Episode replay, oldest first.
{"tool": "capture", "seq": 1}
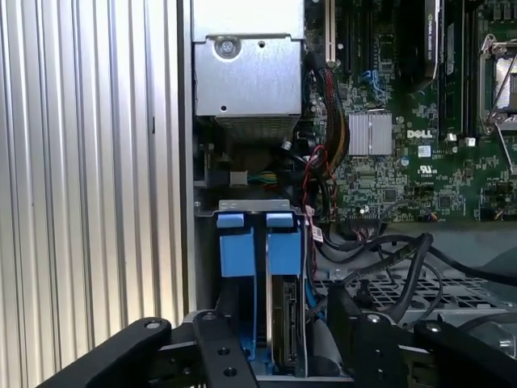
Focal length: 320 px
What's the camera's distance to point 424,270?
347mm
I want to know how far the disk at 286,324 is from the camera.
206mm
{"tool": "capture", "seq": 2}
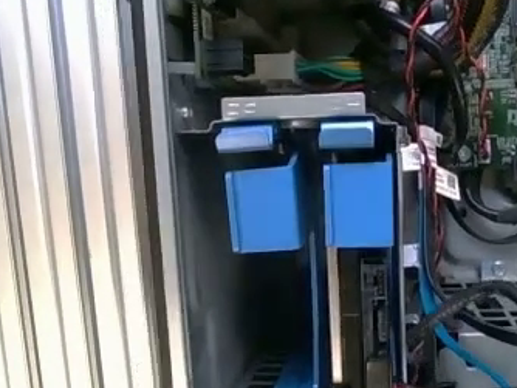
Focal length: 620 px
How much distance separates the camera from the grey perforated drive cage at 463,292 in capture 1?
296mm
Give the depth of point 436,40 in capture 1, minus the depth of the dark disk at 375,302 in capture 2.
68mm
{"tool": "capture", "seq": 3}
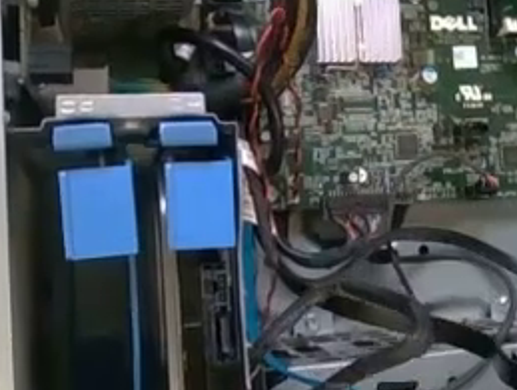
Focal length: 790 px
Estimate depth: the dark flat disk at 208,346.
241mm
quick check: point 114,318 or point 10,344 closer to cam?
point 10,344
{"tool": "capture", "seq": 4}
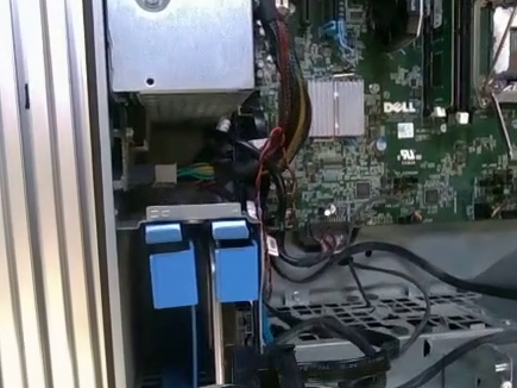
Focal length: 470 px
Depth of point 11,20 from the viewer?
347mm
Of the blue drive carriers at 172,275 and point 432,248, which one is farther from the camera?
point 432,248
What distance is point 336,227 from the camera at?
371mm
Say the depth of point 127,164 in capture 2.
372mm
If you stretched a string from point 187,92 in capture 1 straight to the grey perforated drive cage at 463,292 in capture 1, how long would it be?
298mm
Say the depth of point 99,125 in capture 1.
357mm
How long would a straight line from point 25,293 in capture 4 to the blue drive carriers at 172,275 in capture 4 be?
202mm
